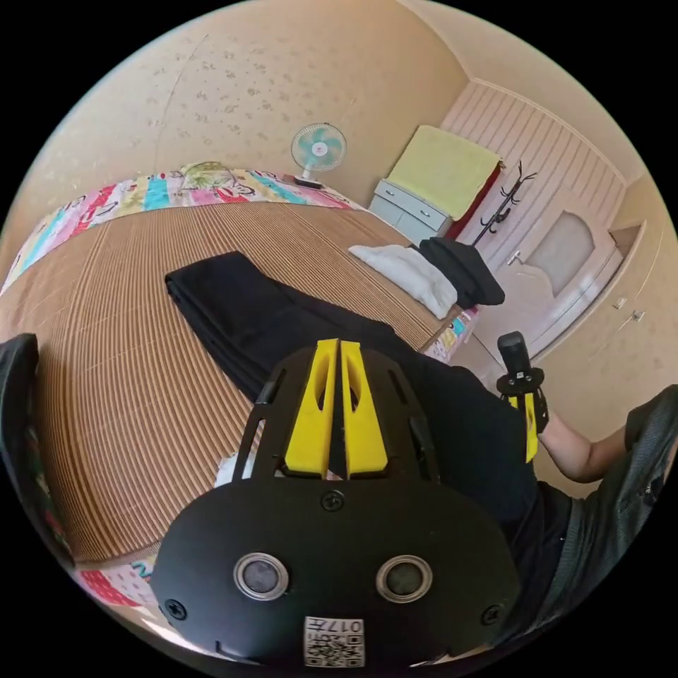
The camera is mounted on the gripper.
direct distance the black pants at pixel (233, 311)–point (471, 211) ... 2.33 m
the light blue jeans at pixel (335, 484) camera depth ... Not in the image
